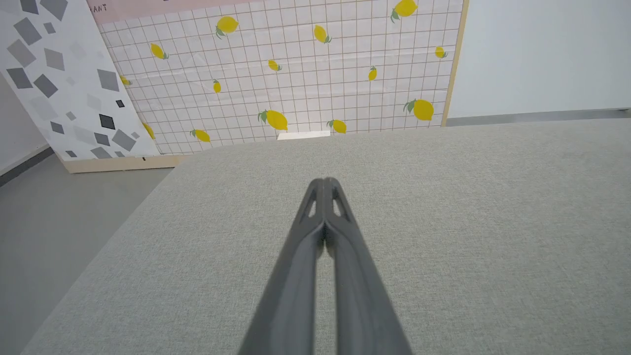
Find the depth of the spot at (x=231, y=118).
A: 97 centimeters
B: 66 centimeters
A
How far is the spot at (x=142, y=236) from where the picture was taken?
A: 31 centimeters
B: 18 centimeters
A
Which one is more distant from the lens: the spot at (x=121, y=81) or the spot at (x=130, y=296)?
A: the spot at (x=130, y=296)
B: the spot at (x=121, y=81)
B
